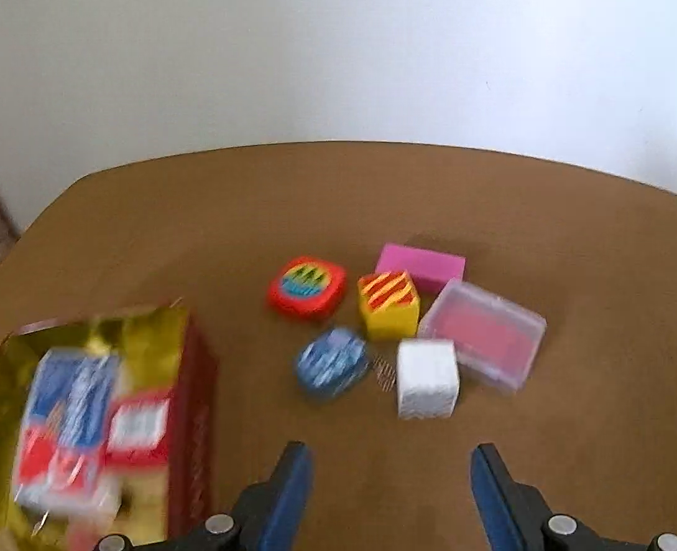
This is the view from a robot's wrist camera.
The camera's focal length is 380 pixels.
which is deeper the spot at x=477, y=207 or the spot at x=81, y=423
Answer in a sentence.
Between the spot at x=477, y=207 and the spot at x=81, y=423, the one lying at greater depth is the spot at x=477, y=207.
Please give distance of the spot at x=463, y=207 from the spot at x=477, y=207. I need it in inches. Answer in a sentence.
A straight line from the spot at x=463, y=207 to the spot at x=477, y=207 would be 0.5 inches long.
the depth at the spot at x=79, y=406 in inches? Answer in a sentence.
The camera's distance to the spot at x=79, y=406 comes out to 6.7 inches.
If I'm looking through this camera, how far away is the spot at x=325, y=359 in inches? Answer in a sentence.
The depth of the spot at x=325, y=359 is 8.3 inches.
